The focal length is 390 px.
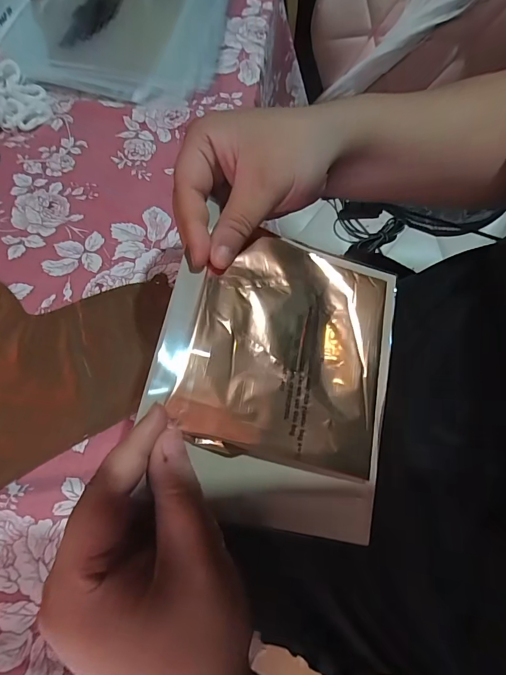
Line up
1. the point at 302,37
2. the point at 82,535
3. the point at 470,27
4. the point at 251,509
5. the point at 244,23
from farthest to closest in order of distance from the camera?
the point at 302,37 > the point at 470,27 > the point at 244,23 > the point at 251,509 > the point at 82,535

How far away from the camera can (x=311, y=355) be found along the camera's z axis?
0.854ft

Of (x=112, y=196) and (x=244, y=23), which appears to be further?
(x=244, y=23)

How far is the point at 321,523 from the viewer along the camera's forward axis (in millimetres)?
244

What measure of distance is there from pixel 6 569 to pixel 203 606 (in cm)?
21.5

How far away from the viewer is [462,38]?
68.2 cm

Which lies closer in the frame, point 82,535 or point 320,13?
point 82,535

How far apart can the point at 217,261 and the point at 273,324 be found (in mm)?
55

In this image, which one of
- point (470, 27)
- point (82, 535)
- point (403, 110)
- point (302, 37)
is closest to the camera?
point (82, 535)

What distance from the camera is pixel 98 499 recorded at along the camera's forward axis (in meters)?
0.17

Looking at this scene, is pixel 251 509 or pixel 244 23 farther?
pixel 244 23

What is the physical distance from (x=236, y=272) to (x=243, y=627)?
19.3cm

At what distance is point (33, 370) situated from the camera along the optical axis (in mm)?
338

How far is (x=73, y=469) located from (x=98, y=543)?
6.69 inches

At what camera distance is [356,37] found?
2.363 ft

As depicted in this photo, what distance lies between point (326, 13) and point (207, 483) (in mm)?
822

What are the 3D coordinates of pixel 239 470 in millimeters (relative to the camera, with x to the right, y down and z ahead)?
(-8, 78, 231)

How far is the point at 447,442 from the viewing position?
24.2cm

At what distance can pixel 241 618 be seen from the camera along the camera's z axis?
18.0 cm

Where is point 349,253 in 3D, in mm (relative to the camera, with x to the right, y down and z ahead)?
(187, -164, 750)

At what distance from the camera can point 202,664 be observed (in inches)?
6.45

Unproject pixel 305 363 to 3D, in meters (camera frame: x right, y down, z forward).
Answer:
(0.034, 0.017, 0.256)

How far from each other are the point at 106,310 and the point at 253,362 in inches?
7.12
